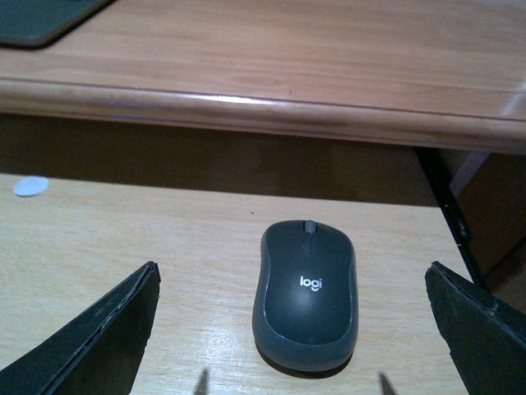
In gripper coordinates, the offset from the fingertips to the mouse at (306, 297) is 14 mm to the right, 55 mm down and 43 mm forward.
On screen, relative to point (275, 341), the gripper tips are higher.
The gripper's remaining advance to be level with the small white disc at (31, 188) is 144 mm.
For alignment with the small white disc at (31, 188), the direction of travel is left.
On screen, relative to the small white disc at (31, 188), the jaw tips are lower.
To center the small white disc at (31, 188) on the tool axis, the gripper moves 186 mm to the left and 46 mm down.
